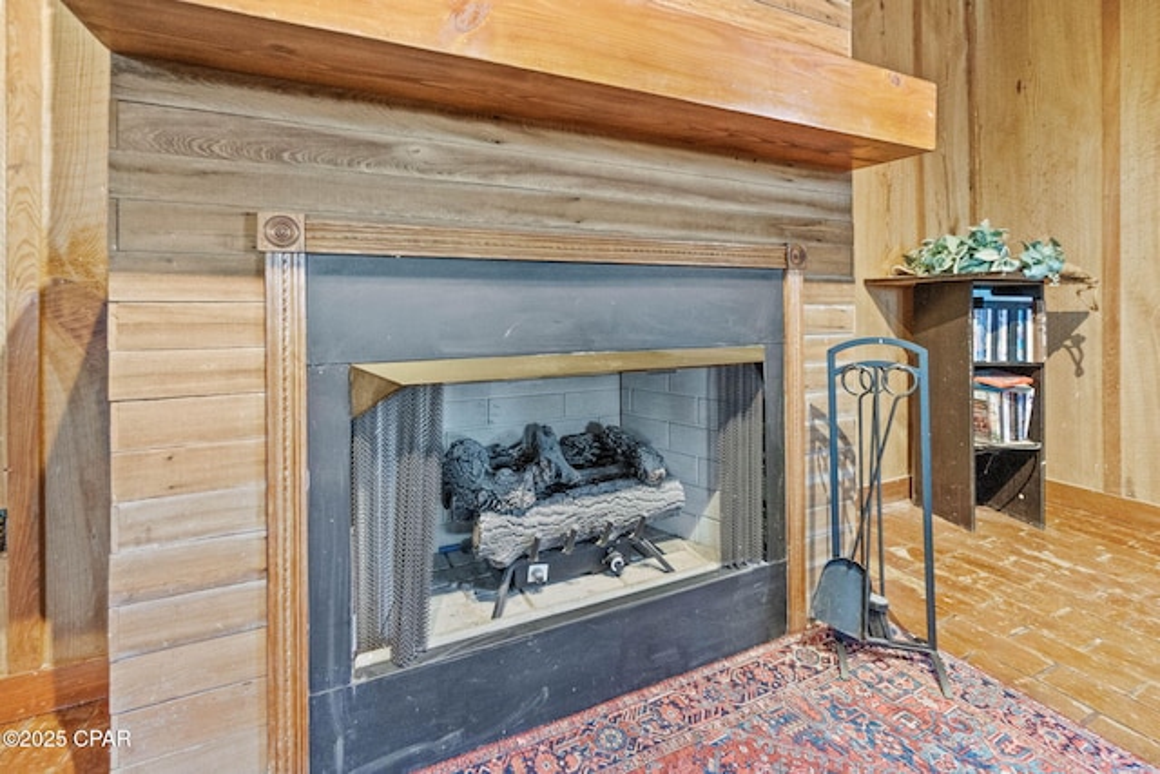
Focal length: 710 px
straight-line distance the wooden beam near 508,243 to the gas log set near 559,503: 0.61 m
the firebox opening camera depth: 1.67 m
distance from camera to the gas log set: 1.62 m
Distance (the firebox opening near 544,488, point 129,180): 1.00 m
